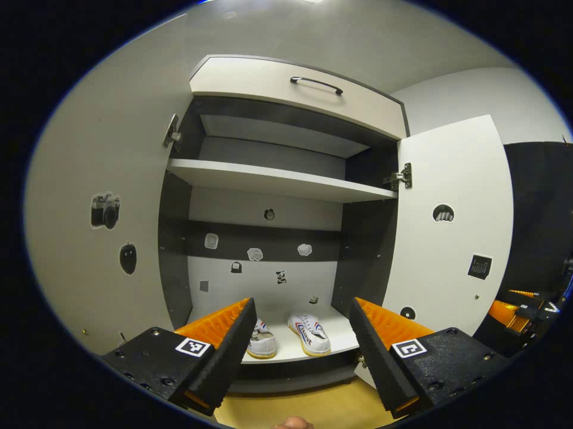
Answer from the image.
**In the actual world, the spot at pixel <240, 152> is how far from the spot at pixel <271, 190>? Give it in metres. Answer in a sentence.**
From the spot at pixel <240, 152> to the spot at pixel <271, 190> it is 0.189 m.

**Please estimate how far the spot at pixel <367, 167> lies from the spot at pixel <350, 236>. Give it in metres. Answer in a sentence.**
Between the spot at pixel <367, 167> and the spot at pixel <350, 236>, the distance is 0.242 m.

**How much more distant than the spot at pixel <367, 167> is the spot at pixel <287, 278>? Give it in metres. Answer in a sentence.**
In this image, the spot at pixel <287, 278> is behind the spot at pixel <367, 167> by roughly 0.084 m.

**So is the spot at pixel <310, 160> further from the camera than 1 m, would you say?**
no

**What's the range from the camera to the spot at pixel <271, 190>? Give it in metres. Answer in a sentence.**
The camera's distance to the spot at pixel <271, 190> comes out to 0.480 m.

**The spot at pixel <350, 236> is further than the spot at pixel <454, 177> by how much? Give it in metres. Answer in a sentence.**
In this image, the spot at pixel <350, 236> is behind the spot at pixel <454, 177> by roughly 0.333 m.

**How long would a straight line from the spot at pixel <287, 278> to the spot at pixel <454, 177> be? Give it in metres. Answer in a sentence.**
A straight line from the spot at pixel <287, 278> to the spot at pixel <454, 177> would be 0.550 m long.

